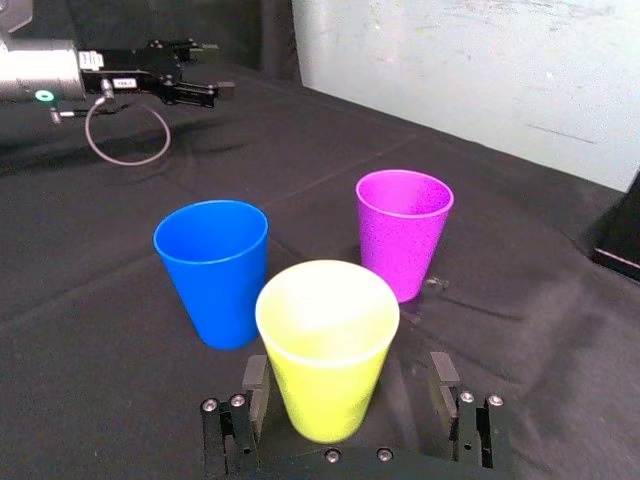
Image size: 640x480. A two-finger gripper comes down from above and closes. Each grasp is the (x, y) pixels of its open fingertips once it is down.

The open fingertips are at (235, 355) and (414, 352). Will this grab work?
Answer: Yes

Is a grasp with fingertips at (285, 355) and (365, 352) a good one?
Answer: No

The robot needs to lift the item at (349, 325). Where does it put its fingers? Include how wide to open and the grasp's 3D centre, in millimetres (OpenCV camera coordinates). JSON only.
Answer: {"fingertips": [[237, 346], [412, 349]], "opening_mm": 83, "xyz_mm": [1, 48, 186]}

